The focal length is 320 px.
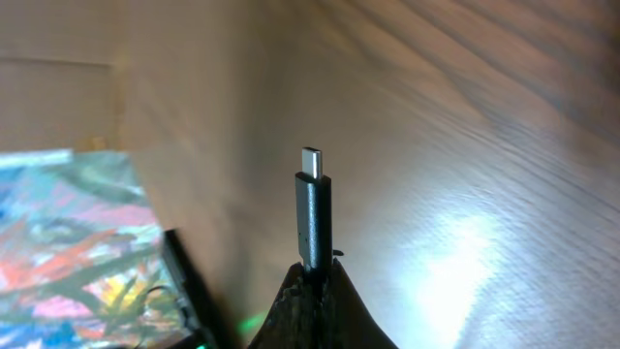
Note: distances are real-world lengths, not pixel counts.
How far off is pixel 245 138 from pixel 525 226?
239mm

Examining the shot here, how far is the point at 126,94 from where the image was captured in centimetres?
63.1

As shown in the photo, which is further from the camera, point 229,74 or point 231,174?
point 231,174

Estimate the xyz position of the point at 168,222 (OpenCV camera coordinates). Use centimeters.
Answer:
(-24.0, 8.6, 54.2)

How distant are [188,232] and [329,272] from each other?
1.422 feet

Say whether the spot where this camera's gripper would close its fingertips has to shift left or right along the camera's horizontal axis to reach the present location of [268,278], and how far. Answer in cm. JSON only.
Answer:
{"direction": "left", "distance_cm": 3.8}

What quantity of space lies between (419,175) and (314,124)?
90mm

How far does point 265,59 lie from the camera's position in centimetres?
26.6

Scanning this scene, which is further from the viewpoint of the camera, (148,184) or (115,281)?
(115,281)

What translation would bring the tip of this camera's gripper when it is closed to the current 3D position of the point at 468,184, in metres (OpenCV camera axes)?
(0.080, -0.029, 0.061)

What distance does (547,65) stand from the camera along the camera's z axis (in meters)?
0.12

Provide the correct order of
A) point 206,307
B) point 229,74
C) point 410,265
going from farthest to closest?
point 206,307 → point 229,74 → point 410,265

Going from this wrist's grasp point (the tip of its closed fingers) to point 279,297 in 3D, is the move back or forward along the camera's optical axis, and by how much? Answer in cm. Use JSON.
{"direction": "back", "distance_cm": 2.3}

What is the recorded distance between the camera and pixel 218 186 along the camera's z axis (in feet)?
1.22

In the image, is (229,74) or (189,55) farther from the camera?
(189,55)

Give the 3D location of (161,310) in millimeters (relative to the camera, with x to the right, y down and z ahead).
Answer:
(-601, 568, 1287)

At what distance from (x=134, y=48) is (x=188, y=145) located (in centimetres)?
26.1

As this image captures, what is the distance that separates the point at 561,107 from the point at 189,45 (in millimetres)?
374

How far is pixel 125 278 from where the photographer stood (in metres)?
1.06

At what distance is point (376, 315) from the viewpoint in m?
0.21

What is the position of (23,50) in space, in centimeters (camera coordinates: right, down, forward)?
(-51.1, -22.0, 56.3)

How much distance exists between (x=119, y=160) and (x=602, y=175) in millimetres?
893

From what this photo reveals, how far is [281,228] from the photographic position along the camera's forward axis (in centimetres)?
28.4

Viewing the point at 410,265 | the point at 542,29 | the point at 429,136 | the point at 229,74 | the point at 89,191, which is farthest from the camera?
the point at 89,191

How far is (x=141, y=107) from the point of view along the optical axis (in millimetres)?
563

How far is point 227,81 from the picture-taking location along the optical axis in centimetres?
32.2

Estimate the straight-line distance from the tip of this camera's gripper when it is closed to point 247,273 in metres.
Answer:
0.27
